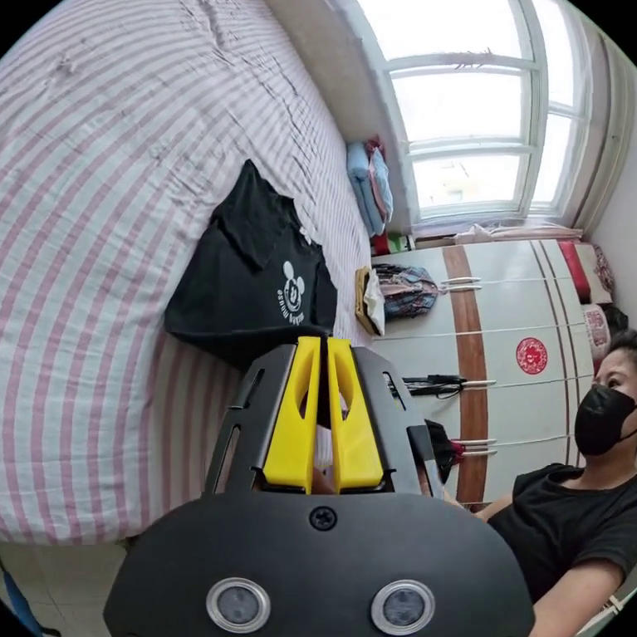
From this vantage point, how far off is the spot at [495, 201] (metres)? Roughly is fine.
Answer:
2.30 metres
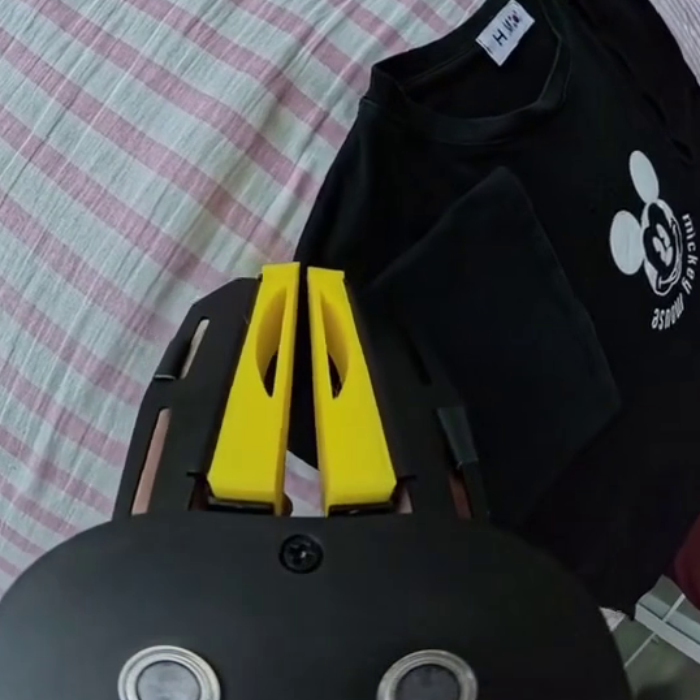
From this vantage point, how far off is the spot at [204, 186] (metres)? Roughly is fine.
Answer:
0.17 metres
